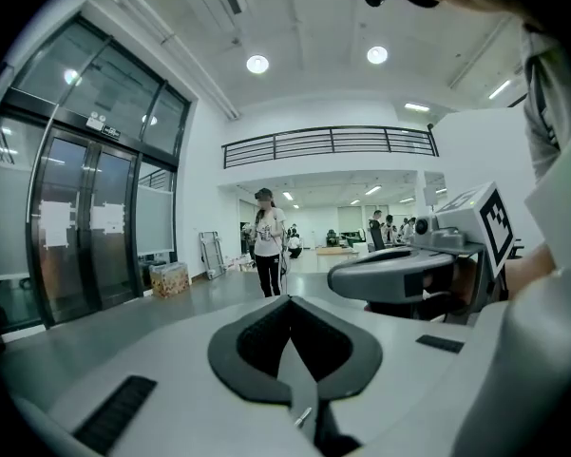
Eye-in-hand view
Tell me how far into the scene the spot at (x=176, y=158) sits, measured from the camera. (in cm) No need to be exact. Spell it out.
Two hundred sixty-one centimetres

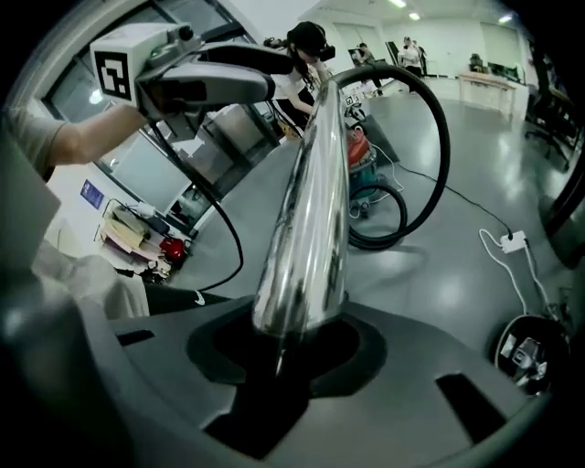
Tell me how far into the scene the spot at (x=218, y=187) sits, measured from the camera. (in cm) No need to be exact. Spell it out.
Two hundred forty-eight centimetres

